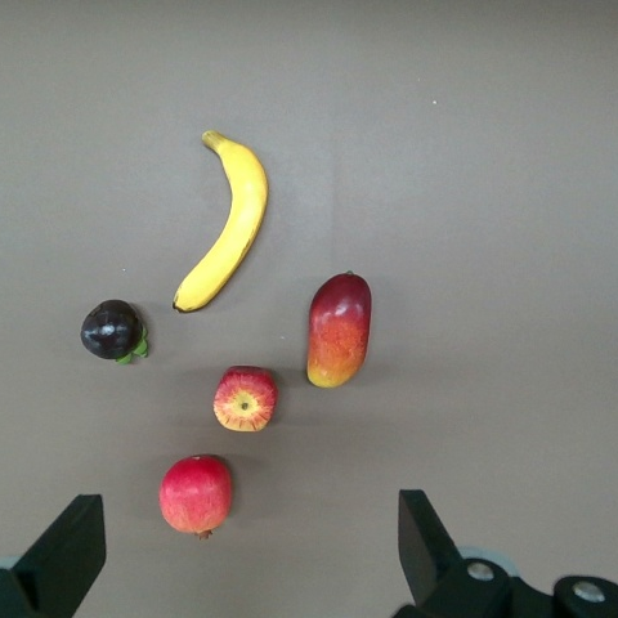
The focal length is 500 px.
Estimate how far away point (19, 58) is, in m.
0.519
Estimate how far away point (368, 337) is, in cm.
54.9
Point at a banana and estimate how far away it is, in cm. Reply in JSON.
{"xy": [220, 263], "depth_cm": 50.7}
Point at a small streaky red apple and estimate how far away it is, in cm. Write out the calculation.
Pixel: (246, 395)
Opposite edges: (245, 366), (245, 430)
Size in pixels = 430 - 366 = 64 px
Physical size: about 6.5 cm
Depth = focal length * physical size / size in pixels = 500 * 6.5 / 64 = 50.8 cm
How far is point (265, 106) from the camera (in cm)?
52.1
